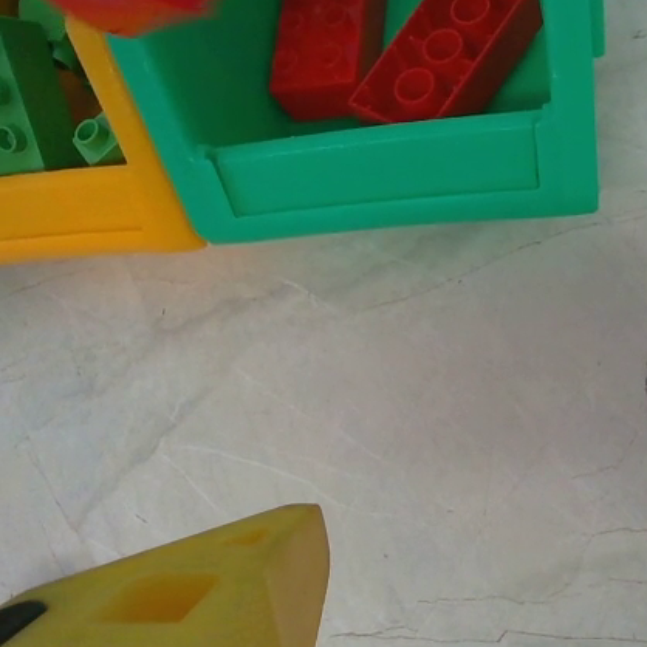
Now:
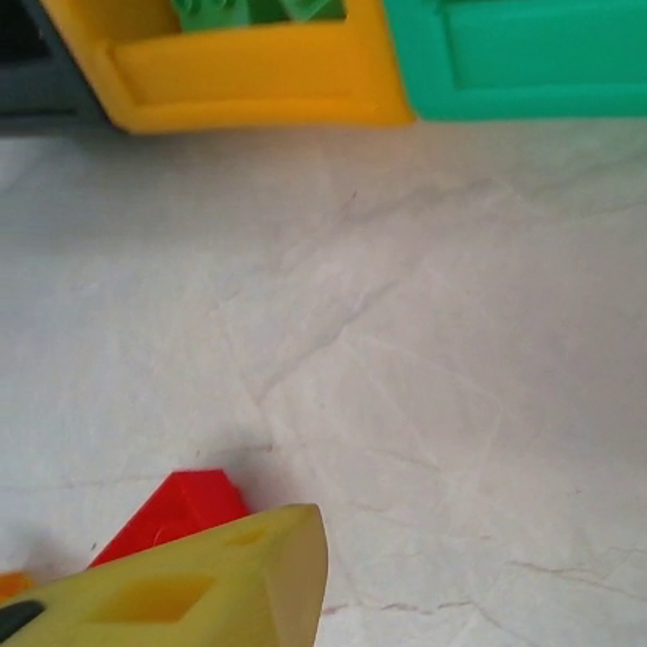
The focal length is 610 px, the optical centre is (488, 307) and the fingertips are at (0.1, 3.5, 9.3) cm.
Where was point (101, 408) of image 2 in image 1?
out of view
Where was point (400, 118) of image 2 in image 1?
[191, 244]
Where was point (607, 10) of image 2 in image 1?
[351, 147]
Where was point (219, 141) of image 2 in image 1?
[25, 274]
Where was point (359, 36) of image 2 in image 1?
[140, 178]
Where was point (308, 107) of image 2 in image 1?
[103, 241]
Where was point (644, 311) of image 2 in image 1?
[427, 386]
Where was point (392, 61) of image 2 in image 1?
[174, 197]
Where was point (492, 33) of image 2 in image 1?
[258, 170]
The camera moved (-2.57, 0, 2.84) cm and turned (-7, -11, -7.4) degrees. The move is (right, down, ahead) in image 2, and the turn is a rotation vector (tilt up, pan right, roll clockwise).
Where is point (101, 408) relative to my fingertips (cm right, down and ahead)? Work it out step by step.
Same point in image 1: out of view, so can't triangulate
Depth ≈ 23.3 cm
Right of the camera = (x - centre x) · depth / focal length = (101 - 488) · 23.3 / 610 = -14.8 cm
Down from the camera = (y - centre y) · depth / focal length = (408 - 307) · 23.3 / 610 = 3.9 cm
Offset = (right, down, depth) - fingertips = (-14.8, 3.9, 23.3) - (0.1, 3.5, 9.3) = (-14.9, 0.4, 14.0) cm
Would closing now pinch that exact spot? no
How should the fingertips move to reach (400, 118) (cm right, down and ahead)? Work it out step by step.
Same point in image 1: (191, 244)
Lens distortion: small
Corrected for the turn = (191, 244) rotated by (7, 11, 7.4) degrees = (334, 145)
Shift in x = 334 - 400 = -66 px
Pixels from centre = 334 - 488 = -154 px
Depth = (focal length · move right - pixels from centre · move ahead) / shift = (610 · (-2.57) - (-154) · 2.84) / (-66) = (-1567.7 - (-437.36)) / (-66) = -1130.34 / (-66) = 17.1 cm
Right of the camera = (x - centre x) · depth / focal length = (400 - 488) · 17.1 / 610 = -2.5 cm
Down from the camera = (y - centre y) · depth / focal length = (118 - 307) · 17.1 / 610 = -5.3 cm
Offset = (right, down, depth) - fingertips = (-2.5, -5.3, 17.1) - (0.1, 3.5, 9.3) = (-2.6, -8.8, 7.8) cm
Would closing now pinch that exact spot? no
